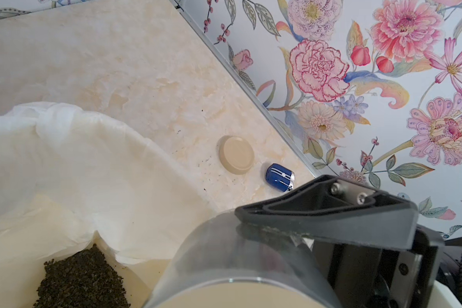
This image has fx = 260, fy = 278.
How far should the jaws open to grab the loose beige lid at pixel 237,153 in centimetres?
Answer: 8.8 cm
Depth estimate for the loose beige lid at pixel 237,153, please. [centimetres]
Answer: 59.6 cm
